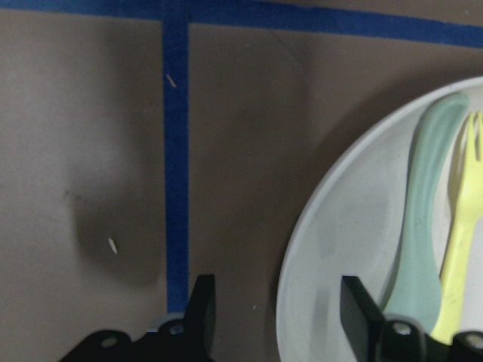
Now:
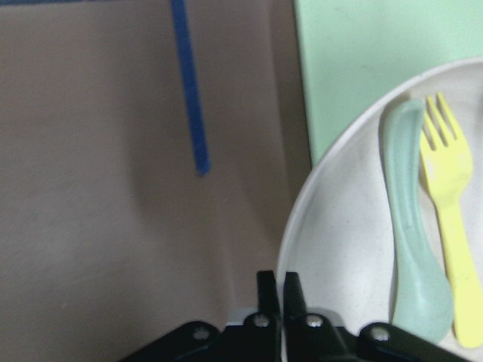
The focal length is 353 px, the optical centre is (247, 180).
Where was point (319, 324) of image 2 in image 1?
on the gripper
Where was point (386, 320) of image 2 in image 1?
out of view
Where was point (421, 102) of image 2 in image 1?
moved
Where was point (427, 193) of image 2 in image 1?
moved
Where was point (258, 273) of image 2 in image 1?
on the gripper
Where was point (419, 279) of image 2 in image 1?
moved
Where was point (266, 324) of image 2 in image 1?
on the gripper
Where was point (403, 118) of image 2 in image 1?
moved
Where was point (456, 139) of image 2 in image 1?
out of view
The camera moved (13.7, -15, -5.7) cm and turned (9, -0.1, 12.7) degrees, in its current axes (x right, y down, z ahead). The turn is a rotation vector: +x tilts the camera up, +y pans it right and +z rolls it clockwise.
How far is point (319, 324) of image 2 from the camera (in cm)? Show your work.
In image 1: it moves with the camera, so can't triangulate
Estimated depth ≈ 10.8 cm
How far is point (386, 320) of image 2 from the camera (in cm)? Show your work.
In image 1: out of view, so can't triangulate
Estimated depth ≈ 20.5 cm
